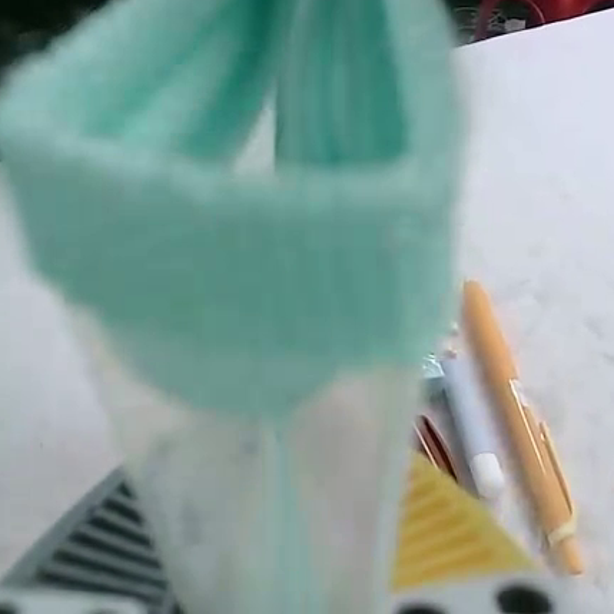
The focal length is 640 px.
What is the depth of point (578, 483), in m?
0.24
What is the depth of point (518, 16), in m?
1.50
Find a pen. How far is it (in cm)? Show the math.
Position in the image: (531, 441)
Opposite edges: (470, 282), (580, 572)
Size in the image = sqrt((580 - 470)**2 + (572 - 282)**2) = 310 px
Real size ~ 13.3 cm
Depth = focal length * real size / size in the image = 640 * 13.3 / 310 = 27.5 cm
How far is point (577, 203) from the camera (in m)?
0.36
